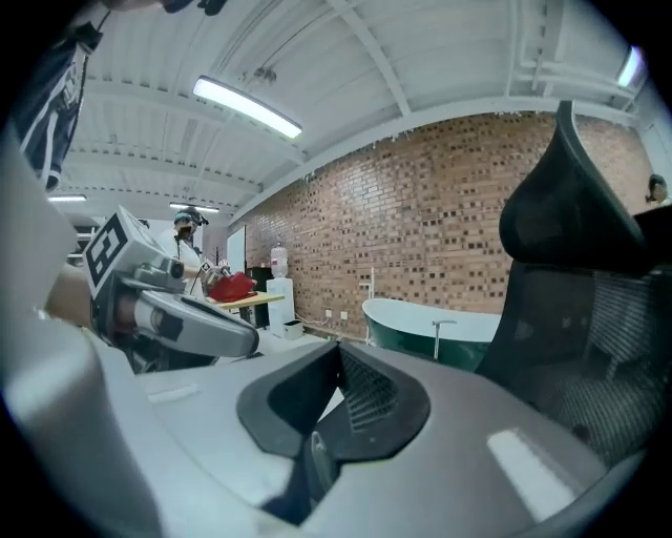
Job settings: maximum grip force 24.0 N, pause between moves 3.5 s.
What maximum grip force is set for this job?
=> The maximum grip force is set to 24.0 N.
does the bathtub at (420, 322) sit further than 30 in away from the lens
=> Yes.
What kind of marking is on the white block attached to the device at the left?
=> It has a black and white square marker pattern, similar to a simple QR code.
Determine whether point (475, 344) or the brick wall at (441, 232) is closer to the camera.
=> Point (475, 344).
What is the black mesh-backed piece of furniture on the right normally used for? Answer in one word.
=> Sitting
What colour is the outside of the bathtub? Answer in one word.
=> Green
